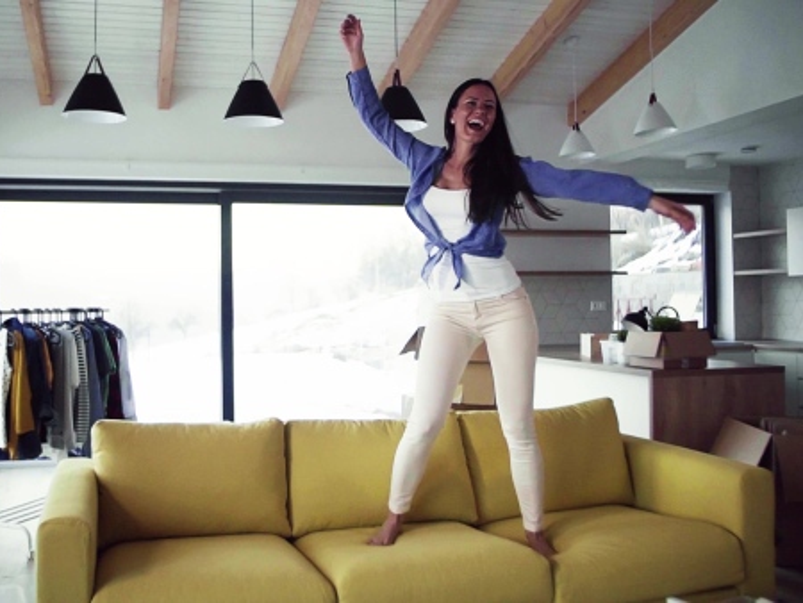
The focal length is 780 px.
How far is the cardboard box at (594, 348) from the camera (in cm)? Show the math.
Endpoints: (579, 335), (609, 335)
Actual size ≈ 17.7 cm
Size in the image = 609 - 579 = 30 px
Distance = focal length × actual size / size in the image = 780 × 17.7 / 30 = 460.2 cm
